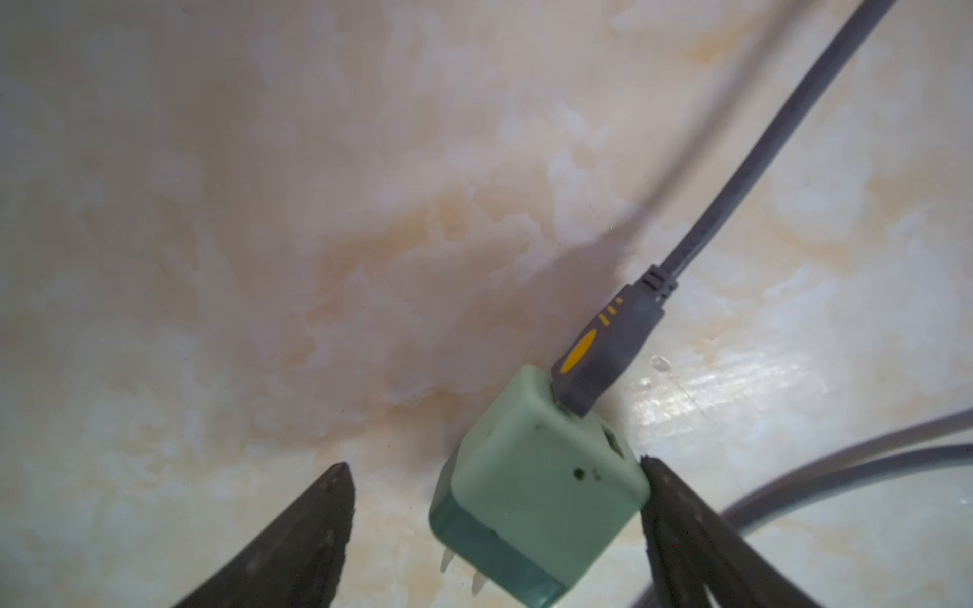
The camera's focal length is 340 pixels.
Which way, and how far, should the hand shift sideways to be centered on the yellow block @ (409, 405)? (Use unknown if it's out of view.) unknown
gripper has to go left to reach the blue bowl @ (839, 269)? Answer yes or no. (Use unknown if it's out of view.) unknown
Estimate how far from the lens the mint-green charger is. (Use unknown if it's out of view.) about 0.077m
